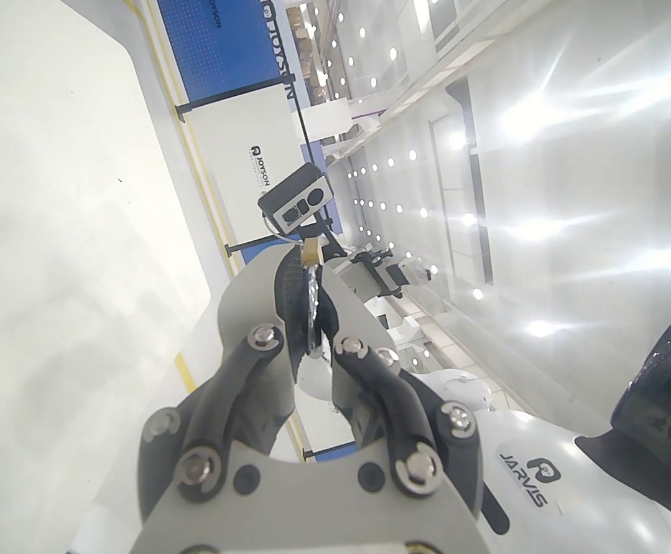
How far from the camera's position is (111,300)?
38.5 cm

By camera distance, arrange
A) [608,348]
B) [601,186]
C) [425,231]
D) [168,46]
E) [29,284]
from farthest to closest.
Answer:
[425,231] > [608,348] > [601,186] > [168,46] > [29,284]

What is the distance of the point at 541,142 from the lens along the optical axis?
4.02 metres

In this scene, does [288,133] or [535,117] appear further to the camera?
[535,117]

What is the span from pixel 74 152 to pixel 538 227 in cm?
527.8

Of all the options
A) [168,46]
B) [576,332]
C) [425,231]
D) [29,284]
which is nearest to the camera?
[29,284]

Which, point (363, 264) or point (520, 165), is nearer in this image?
point (363, 264)

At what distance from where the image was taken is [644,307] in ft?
11.15

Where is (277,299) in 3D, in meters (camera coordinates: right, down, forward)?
(-0.021, 0.008, 0.105)

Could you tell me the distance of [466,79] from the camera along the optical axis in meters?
4.82

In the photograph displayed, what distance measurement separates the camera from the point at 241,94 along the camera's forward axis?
9.183 ft

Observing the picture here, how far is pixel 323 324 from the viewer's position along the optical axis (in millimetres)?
113

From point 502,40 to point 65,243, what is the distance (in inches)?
222.81

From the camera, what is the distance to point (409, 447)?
64 mm

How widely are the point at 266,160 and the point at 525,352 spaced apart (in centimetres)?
520.8

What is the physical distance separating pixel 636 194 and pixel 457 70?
3.31 meters

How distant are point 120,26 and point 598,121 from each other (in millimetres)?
4843

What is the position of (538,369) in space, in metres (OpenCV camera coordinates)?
(3.423, 1.559, 5.056)

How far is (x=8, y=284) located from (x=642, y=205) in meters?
4.77

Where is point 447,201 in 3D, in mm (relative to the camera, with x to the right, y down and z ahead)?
(2252, -1521, 6051)

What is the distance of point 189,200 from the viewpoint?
105.78 inches

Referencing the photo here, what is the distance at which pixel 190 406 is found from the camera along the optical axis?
0.245 ft

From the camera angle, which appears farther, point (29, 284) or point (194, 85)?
point (194, 85)
